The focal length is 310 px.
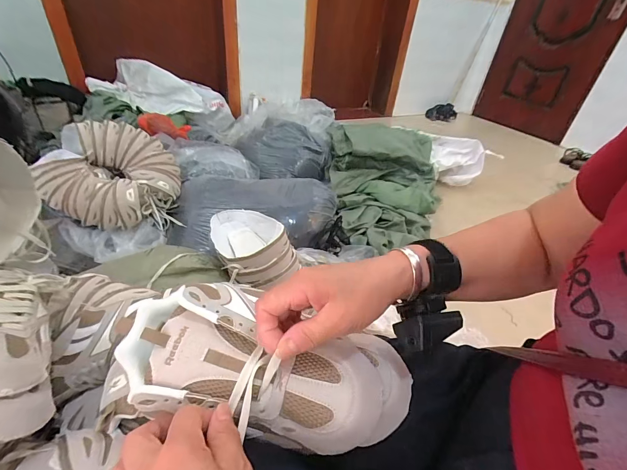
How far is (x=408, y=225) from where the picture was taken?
123.8 centimetres

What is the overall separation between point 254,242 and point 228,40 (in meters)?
1.42

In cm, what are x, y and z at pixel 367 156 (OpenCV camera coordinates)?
(24.9, -36.6, 144.2)

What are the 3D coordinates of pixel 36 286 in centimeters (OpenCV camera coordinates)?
(-37.1, 6.9, 41.5)

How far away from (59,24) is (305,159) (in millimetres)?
1214

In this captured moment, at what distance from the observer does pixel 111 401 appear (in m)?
0.36

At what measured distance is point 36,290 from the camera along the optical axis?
16.21 inches

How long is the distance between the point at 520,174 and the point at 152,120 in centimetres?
204.5

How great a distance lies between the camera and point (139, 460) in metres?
0.20

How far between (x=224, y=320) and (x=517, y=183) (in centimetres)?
197.2

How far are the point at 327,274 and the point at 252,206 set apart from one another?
81.6cm

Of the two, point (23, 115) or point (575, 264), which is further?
point (23, 115)

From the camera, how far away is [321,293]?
246mm

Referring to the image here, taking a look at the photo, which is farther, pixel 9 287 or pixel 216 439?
pixel 9 287

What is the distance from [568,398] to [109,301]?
0.54m

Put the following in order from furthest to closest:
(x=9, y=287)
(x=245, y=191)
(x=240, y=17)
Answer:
(x=240, y=17) > (x=245, y=191) > (x=9, y=287)

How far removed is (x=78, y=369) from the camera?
17.67 inches

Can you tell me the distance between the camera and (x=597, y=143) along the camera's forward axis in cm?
214.6

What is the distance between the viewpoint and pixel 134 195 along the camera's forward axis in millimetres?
882

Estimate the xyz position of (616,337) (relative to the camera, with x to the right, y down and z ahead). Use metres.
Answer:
(0.159, 0.054, 0.162)

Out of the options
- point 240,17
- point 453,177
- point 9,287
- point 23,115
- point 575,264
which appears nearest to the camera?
point 575,264

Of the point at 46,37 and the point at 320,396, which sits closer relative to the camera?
the point at 320,396

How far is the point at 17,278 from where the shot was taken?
1.358 feet
